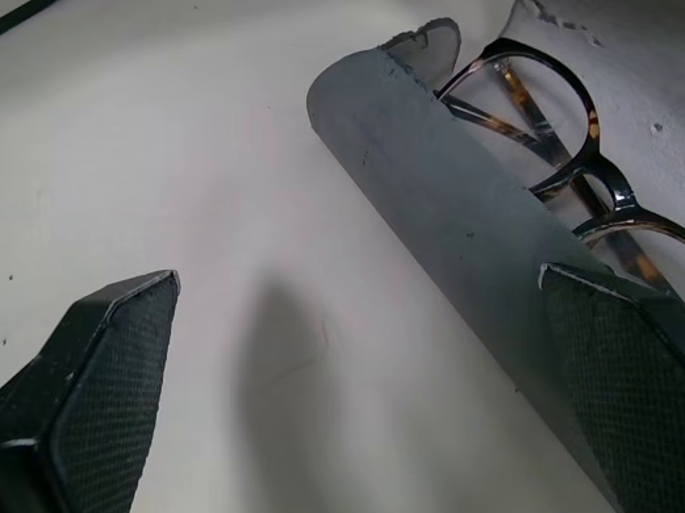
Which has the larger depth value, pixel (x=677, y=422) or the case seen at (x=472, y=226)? case seen at (x=472, y=226)
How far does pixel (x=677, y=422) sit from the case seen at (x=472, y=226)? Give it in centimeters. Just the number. 6.1
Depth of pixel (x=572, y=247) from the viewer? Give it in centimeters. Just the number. 10.2
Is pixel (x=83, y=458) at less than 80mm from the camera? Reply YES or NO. YES
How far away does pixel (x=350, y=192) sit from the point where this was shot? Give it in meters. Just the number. 0.156
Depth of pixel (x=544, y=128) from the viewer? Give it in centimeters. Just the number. 14.4
